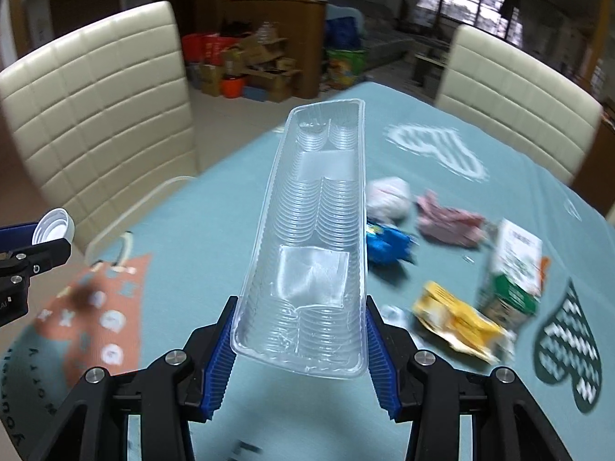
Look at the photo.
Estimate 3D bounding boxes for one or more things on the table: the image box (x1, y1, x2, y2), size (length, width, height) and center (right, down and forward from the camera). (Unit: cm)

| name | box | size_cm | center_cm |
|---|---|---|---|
| yellow crumpled wrapper | [412, 281, 511, 364] | [9.2, 3.5, 2.8] | [12.0, 7.7, 18.6] |

